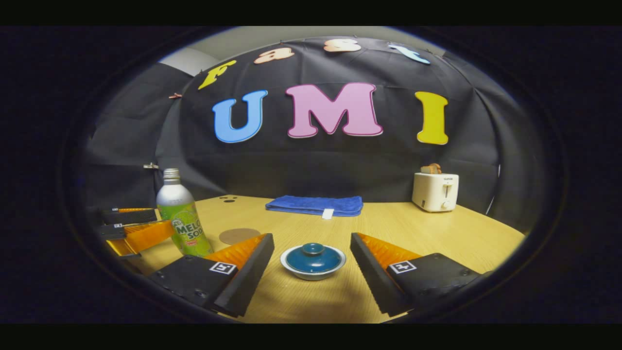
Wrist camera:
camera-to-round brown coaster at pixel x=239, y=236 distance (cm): 29
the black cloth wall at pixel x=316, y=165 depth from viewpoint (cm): 58
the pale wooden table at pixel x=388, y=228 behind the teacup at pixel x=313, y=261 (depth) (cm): 17
